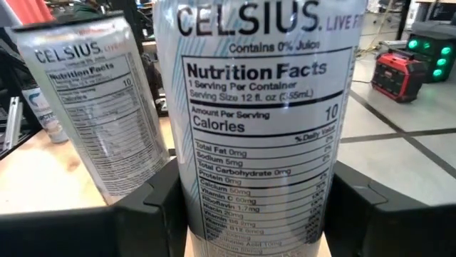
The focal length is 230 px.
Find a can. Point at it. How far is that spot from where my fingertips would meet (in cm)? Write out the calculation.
Where the fingertips would meet: at (250, 168), depth: about 10.9 cm
Can: at (80, 53), depth: about 11.1 cm
Ahead = object depth - fingertip depth = 11.1 - 10.9 = 0.2 cm
Right of the fingertips: about -8.2 cm
Down from the fingertips: about -5.4 cm
Distance = sqrt(ahead^2 + right^2 + down^2) = sqrt(0.2^2 + (-8.2)^2 + (-5.4)^2) = 9.8 cm
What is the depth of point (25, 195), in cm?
46.2
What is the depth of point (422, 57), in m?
2.249
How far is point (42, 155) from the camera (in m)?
0.600
